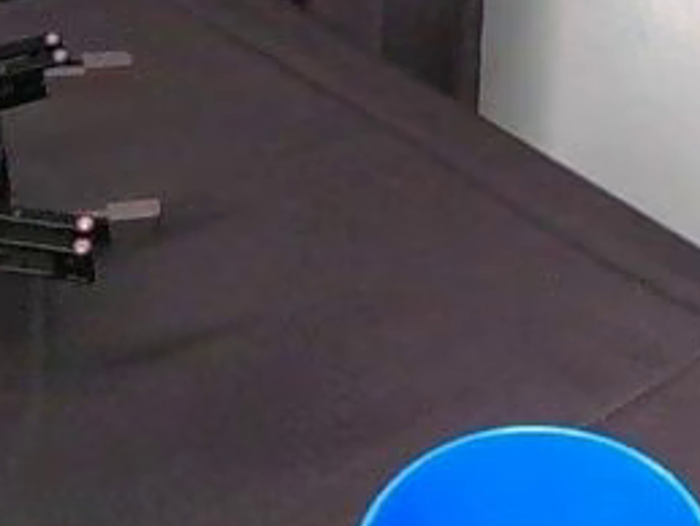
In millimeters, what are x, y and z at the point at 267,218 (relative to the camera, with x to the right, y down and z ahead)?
(-42, -23, 572)

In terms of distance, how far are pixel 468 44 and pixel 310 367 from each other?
46.0cm

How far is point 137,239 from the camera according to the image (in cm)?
56.0

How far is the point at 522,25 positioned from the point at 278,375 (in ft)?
2.101

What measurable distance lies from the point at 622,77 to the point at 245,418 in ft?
1.938

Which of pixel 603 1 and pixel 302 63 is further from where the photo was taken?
pixel 603 1

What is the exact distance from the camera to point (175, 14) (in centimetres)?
79.5

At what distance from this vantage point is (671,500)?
0.163 metres

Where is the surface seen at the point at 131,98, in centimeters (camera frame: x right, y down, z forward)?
(-13.4, -10.2, 68.7)

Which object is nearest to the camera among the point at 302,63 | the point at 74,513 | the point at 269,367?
the point at 74,513

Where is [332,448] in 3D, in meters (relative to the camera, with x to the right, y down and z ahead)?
(-0.006, 0.075, 0.431)

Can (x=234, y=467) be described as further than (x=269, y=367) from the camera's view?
No

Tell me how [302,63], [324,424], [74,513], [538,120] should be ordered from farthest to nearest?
1. [538,120]
2. [302,63]
3. [324,424]
4. [74,513]

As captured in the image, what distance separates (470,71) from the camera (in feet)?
2.843

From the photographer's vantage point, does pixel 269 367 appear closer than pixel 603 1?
Yes

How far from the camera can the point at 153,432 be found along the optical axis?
1.456ft

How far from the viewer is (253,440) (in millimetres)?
436

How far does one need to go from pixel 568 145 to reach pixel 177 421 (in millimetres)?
655

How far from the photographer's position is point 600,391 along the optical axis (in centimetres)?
44.9

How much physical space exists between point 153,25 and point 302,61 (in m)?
0.126

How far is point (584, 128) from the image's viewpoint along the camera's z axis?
0.981 metres

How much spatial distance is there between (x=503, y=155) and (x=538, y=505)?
1.490 feet

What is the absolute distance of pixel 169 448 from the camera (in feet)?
1.430
